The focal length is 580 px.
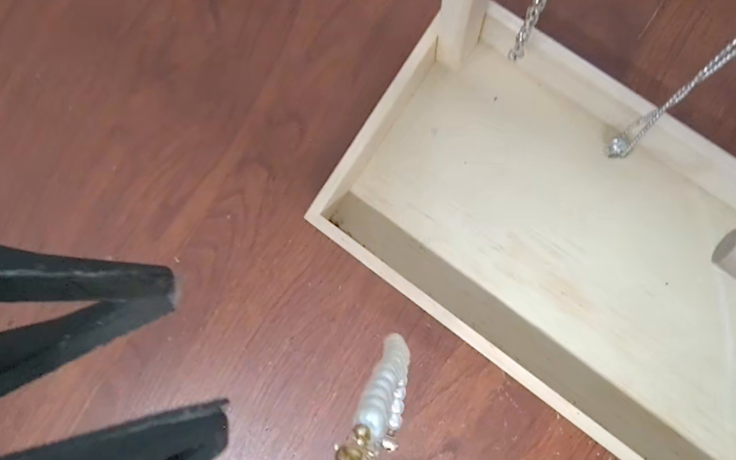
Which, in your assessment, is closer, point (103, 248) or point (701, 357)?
point (701, 357)

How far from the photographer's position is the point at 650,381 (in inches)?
13.36

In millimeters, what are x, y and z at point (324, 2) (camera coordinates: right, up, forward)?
(-29, 134, 369)

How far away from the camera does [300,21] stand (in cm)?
36.9

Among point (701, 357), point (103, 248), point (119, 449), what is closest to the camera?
point (119, 449)

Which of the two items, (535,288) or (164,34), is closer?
(535,288)

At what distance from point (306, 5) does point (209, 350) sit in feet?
0.690

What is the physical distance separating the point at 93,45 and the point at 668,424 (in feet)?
1.349

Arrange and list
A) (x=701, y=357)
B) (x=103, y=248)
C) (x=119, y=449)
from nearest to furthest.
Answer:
(x=119, y=449), (x=701, y=357), (x=103, y=248)

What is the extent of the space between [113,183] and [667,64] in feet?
1.132

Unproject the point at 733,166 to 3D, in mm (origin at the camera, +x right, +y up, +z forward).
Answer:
(188, 30, 313)

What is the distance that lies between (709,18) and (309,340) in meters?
0.297

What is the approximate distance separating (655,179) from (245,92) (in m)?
0.251

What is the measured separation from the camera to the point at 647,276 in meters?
0.344

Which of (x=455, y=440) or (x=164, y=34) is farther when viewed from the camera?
(x=164, y=34)

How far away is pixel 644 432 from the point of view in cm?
33.7

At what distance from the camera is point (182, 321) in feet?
1.167

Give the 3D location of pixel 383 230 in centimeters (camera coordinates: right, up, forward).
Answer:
(0.7, 0.0, 35.3)

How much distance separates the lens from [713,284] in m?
0.342

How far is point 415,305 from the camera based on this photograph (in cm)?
35.1

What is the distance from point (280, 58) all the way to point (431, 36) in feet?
0.326

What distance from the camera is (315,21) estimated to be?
1.209ft

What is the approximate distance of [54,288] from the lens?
0.135 metres
